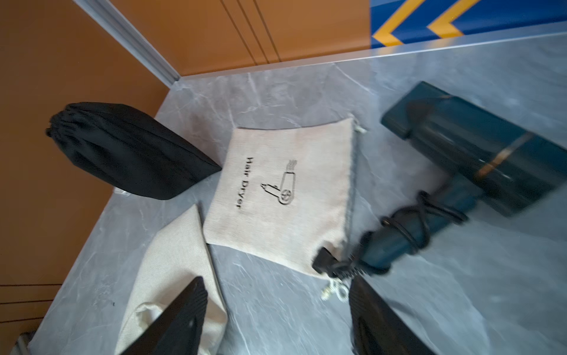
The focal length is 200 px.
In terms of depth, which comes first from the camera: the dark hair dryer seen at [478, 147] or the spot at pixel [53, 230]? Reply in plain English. The dark hair dryer seen at [478, 147], it seems.
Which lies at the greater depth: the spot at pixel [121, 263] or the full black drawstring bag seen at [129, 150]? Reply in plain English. The spot at pixel [121, 263].
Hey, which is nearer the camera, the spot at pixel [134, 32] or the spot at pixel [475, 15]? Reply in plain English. Going with the spot at pixel [475, 15].
